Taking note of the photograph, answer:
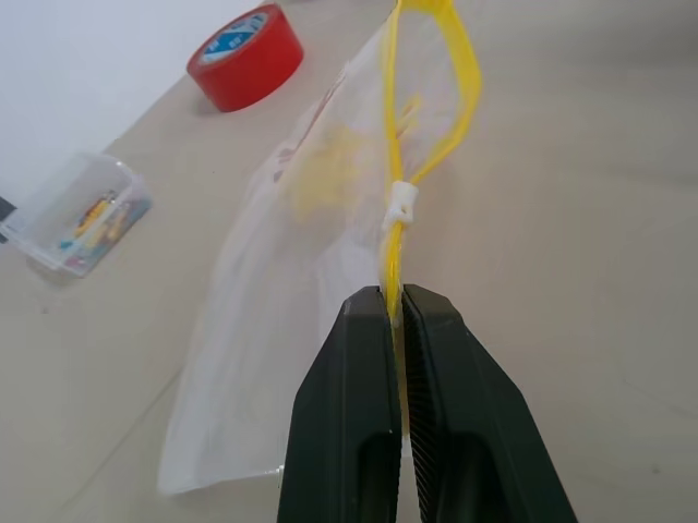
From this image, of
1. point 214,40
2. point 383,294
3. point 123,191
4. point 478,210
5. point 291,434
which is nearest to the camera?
point 291,434

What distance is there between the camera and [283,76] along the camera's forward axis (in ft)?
1.333

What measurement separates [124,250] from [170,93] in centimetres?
29.8

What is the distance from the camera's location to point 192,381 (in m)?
0.208

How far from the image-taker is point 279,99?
0.388 m

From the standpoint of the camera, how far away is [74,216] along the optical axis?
0.391 metres

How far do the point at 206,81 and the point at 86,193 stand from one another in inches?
6.10

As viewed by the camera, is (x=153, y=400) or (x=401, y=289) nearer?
(x=401, y=289)

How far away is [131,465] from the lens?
0.651 ft

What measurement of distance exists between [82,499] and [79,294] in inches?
6.88

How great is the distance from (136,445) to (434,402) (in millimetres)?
195

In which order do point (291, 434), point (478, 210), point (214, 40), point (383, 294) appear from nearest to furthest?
1. point (291, 434)
2. point (383, 294)
3. point (478, 210)
4. point (214, 40)

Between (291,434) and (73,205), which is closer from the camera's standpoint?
(291,434)

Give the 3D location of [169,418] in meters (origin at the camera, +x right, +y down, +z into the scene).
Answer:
(-0.086, 0.074, 0.205)

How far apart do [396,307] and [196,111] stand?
45.0 centimetres

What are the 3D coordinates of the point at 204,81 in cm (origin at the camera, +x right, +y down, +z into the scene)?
(-13.7, -17.4, 40.4)

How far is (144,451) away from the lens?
0.658 feet

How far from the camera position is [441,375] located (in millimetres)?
65

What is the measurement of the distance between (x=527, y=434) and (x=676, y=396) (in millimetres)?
94

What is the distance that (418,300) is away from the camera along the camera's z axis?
0.274 feet

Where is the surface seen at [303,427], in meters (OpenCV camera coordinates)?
(-0.007, 0.023, 0.062)

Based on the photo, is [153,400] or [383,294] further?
[153,400]

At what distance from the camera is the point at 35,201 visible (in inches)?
15.20
